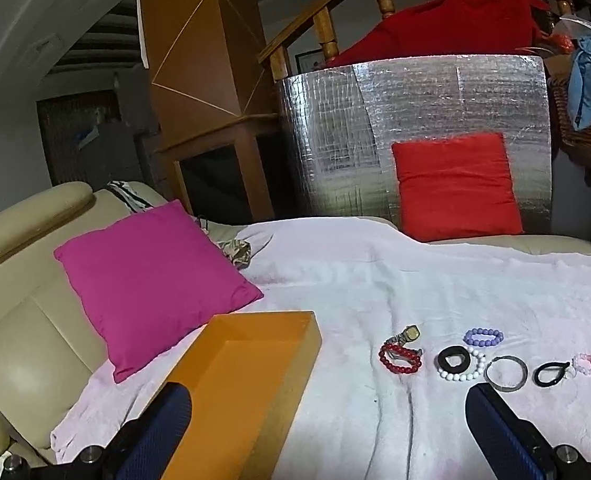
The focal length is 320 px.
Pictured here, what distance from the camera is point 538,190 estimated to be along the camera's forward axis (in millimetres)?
946

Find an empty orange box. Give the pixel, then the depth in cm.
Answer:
(242, 405), 41.7 cm

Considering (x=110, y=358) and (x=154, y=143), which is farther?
(x=154, y=143)

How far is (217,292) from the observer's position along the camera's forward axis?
707 millimetres

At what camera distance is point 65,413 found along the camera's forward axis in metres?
0.475

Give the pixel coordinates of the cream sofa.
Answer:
(0, 331)

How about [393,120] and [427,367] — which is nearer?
[427,367]

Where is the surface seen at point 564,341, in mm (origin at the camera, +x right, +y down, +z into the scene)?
(408, 137, 345)

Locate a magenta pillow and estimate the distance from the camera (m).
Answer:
[153, 284], 0.648 m

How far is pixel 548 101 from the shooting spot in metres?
0.791

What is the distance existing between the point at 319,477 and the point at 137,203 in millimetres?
1045

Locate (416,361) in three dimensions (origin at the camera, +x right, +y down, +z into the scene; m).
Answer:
(0.173, 0.172, 0.415)

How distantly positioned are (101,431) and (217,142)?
3.212ft

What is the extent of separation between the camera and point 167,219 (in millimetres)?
791

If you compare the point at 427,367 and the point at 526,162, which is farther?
the point at 526,162

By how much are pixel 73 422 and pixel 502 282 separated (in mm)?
916

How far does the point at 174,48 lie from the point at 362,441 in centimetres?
135.4

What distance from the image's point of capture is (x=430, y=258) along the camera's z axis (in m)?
0.724

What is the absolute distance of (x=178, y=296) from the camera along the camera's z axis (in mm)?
655

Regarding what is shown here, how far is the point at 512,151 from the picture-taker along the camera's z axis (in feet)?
3.099
